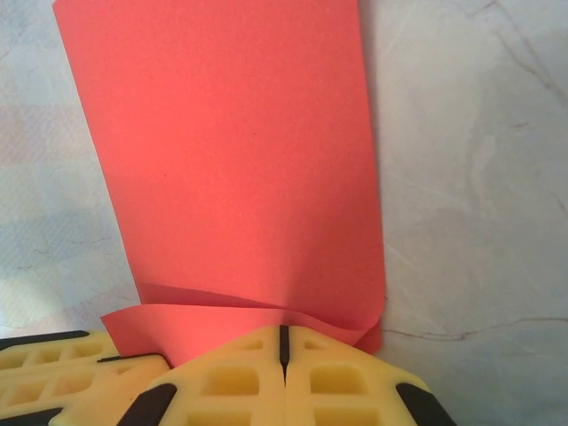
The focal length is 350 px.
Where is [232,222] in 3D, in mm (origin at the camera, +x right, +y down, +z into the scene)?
(-13, 2, 95)

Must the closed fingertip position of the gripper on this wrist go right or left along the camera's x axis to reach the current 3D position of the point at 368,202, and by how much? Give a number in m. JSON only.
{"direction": "right", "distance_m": 0.017}

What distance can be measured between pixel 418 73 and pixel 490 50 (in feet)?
0.036

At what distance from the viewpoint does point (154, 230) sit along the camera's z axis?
119 mm

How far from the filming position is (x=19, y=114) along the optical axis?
163mm

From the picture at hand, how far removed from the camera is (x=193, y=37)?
0.087 metres

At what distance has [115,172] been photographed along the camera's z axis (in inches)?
4.90

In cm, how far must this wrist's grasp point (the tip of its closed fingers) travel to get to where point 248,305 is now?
1.5

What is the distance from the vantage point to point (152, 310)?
0.394ft

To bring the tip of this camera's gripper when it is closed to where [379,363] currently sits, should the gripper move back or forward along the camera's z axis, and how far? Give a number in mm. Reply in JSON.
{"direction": "back", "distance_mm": 24}

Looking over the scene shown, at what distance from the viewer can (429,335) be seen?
2.81 inches

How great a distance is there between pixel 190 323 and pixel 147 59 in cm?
8.3

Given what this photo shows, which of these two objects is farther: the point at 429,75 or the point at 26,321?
the point at 26,321

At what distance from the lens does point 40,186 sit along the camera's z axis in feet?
0.552

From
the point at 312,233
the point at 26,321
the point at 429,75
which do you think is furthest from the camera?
the point at 26,321

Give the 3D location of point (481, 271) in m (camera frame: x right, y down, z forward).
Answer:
(0.037, 0.010, 0.063)

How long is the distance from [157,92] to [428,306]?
0.090 m

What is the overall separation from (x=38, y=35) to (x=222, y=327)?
0.436ft

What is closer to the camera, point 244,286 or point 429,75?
point 429,75

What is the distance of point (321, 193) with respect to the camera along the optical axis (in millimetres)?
77

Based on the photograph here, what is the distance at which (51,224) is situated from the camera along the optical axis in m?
0.171

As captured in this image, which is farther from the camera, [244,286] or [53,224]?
[53,224]

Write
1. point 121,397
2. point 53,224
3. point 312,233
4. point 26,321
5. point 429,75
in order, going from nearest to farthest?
point 429,75 < point 312,233 < point 121,397 < point 53,224 < point 26,321

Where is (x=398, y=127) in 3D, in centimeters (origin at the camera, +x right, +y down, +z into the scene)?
(2.2, -1.6, 6.5)

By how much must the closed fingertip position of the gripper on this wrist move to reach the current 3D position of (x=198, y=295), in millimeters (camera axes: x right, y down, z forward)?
(-28, -9, 21)

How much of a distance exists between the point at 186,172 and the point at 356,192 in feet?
0.172

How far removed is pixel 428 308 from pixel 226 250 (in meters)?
0.055
